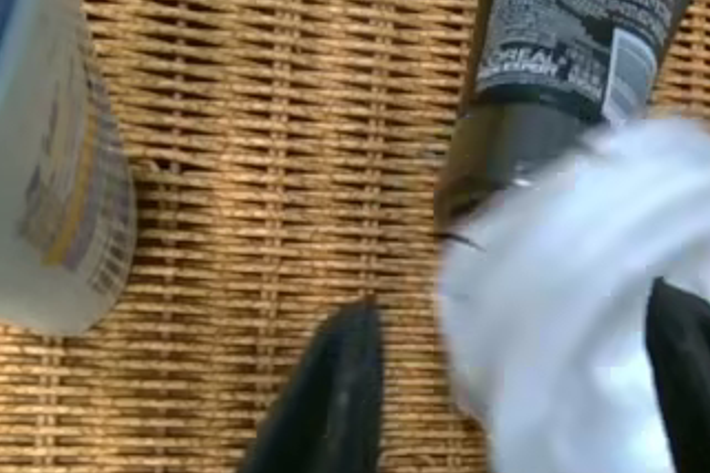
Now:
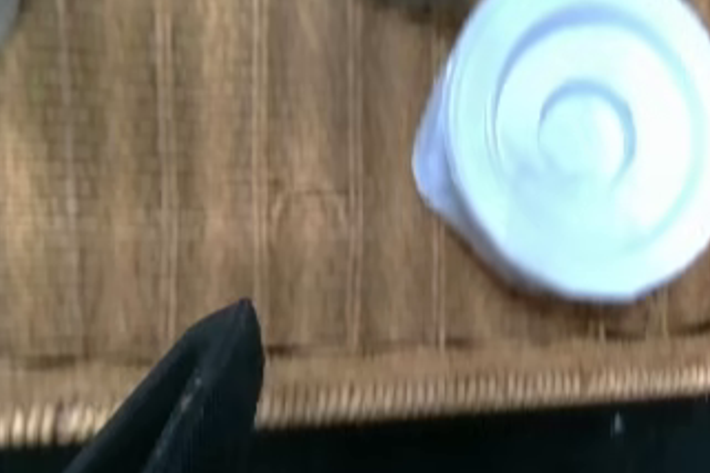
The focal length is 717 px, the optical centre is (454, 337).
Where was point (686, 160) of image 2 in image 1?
out of view
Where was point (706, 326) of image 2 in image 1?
out of view
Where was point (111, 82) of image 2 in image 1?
[211, 352]
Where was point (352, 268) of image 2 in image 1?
out of view
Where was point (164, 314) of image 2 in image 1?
out of view
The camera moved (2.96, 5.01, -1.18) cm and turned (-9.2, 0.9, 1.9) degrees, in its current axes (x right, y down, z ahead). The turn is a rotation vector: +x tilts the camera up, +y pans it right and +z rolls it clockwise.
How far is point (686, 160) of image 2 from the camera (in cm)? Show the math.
Same point in image 1: out of view, so can't triangulate
Estimated depth ~ 22.6 cm
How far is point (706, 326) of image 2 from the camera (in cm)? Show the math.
Same point in image 1: out of view, so can't triangulate
Estimated depth ~ 28.5 cm
